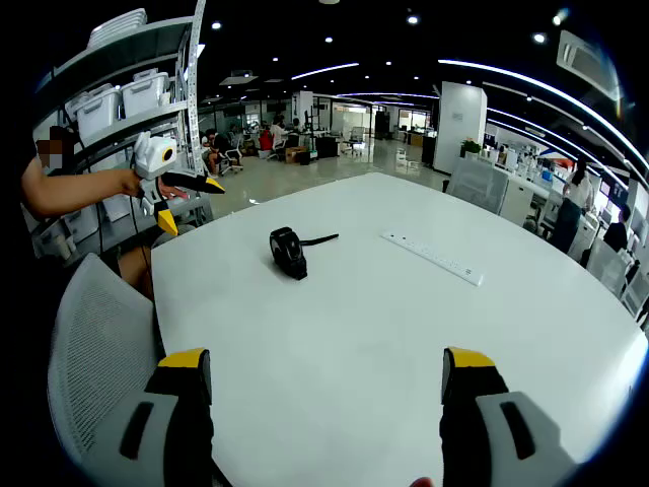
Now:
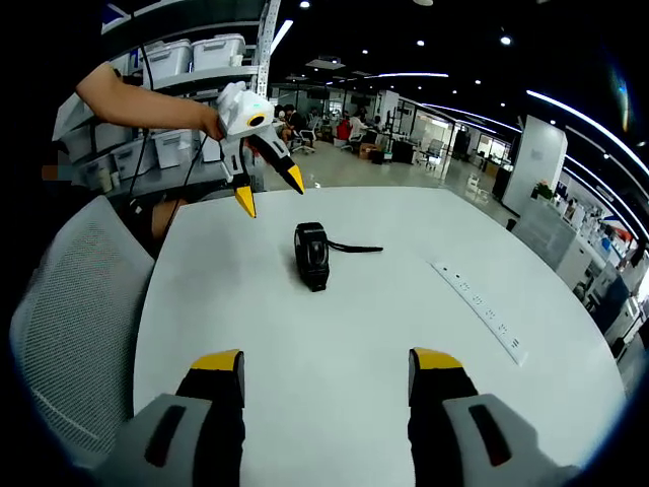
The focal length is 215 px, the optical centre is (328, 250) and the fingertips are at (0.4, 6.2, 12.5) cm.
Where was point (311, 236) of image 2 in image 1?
[286, 238]
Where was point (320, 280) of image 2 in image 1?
[302, 269]
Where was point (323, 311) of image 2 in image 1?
[309, 299]
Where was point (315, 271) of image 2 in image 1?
[296, 263]
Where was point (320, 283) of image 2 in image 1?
[302, 271]
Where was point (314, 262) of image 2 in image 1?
[294, 256]
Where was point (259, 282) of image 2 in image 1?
[250, 289]
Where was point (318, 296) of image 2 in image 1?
[302, 286]
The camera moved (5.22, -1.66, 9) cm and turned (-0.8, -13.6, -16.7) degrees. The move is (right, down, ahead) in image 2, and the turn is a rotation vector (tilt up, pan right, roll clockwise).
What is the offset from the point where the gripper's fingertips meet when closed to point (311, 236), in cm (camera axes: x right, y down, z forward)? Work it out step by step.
Match in image 1: (286, 238)
Lens distortion: small
With the camera's turn undone = (286, 238) rotated by (0.8, 13.6, 16.7) degrees = (342, 231)
Disparity in x = 342 - 311 = 31 px
Pixels from centre = 342 - 328 = 14 px
Depth = (focal length * move right - pixels from centre * move ahead) / disparity = (215 * 5.22 - 14 * 9) / 31 = (1122.3 - 126) / 31 = 996.3 / 31 = 32.1 cm
Right of the camera = (x - centre x) * depth / focal length = (311 - 328) * 32.1 / 215 = -2.5 cm
Down from the camera = (y - centre y) * depth / focal length = (236 - 250) * 32.1 / 215 = -2.1 cm
From the fingertips = (right, down, depth) - fingertips = (-2.5, -2.1, 32.1) - (0.4, 6.2, 12.5) = (-2.9, -8.3, 19.6) cm
Would the fingertips close on that exact spot? no
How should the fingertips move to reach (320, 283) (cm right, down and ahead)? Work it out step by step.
Match in image 1: (302, 271)
Lens distortion: small
With the camera's turn undone = (302, 271) rotated by (0.8, 13.6, 16.7) degrees = (348, 267)
Disparity in x = 348 - 320 = 28 px
Pixels from centre = 348 - 328 = 20 px
Depth = (focal length * move right - pixels from centre * move ahead) / disparity = (215 * 5.22 - 20 * 9) / 28 = (1122.3 - 180) / 28 = 942.3 / 28 = 33.7 cm
Right of the camera = (x - centre x) * depth / focal length = (320 - 328) * 33.7 / 215 = -1.3 cm
Down from the camera = (y - centre y) * depth / focal length = (283 - 250) * 33.7 / 215 = 5.2 cm
From the fingertips = (right, down, depth) - fingertips = (-1.3, 5.2, 33.7) - (0.4, 6.2, 12.5) = (-1.7, -1.0, 21.2) cm
Would the fingertips close on that exact spot? no
